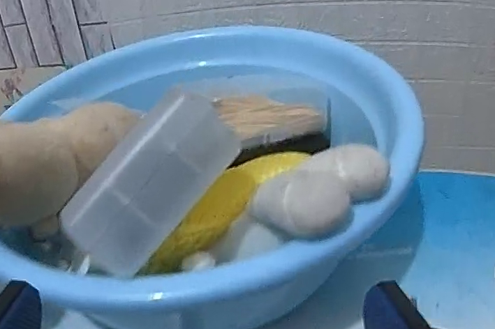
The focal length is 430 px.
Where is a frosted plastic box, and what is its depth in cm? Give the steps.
Location: (174, 154)
Edges: (87, 254), (213, 108)
Apparent span = sqrt((213 - 87)^2 + (254 - 108)^2) = 193 px
Real span ≈ 6.0 cm
Distance from the camera = focal length * real span / apparent span = 430 * 6.0 / 193 = 13.4 cm
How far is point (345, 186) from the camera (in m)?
0.13
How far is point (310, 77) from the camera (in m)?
0.28
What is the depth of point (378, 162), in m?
0.14
